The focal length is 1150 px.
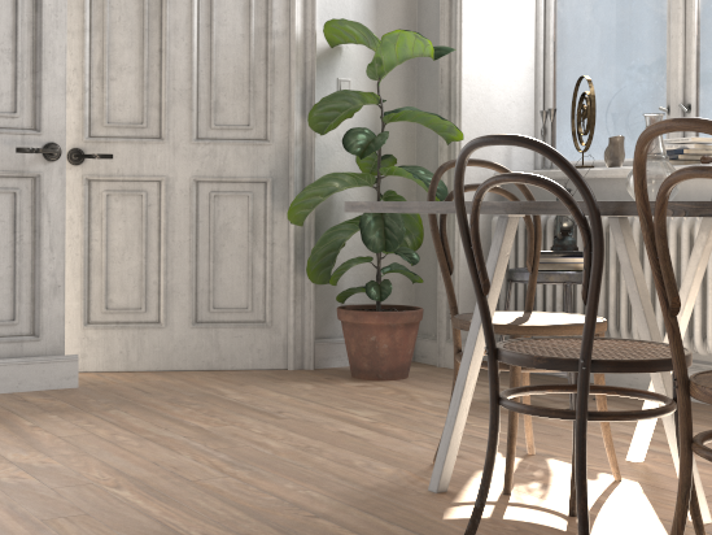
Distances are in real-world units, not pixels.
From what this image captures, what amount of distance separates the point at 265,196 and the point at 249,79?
552 mm

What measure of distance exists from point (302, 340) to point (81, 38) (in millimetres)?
1733

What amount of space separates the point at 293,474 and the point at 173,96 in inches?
97.8

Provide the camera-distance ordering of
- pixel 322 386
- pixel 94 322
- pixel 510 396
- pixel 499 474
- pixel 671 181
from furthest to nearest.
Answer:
pixel 94 322 → pixel 322 386 → pixel 499 474 → pixel 510 396 → pixel 671 181

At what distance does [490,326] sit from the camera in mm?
2606

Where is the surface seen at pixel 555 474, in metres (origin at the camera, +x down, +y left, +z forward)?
(0.59, -0.57, 3.35)

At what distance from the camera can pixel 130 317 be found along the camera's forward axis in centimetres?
531

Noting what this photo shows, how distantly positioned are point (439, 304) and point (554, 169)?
85cm

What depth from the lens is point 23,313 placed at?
4.76 m

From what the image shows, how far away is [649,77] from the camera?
512 cm

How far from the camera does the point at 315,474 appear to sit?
332 cm

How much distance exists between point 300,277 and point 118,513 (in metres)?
2.63

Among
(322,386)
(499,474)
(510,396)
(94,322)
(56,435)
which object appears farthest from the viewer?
(94,322)

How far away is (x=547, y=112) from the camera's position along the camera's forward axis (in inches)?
215

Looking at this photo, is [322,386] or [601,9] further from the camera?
[601,9]

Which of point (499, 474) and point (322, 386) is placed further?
point (322, 386)

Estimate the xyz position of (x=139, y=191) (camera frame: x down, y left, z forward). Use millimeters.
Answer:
(-351, 999, 5278)

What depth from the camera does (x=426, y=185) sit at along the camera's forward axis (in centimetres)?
499

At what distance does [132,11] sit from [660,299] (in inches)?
145

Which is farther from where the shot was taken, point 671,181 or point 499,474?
point 499,474

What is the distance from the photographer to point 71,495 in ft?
9.99

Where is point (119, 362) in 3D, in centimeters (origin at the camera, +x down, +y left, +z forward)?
(44, 109, 529)

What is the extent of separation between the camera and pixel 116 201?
5.27m
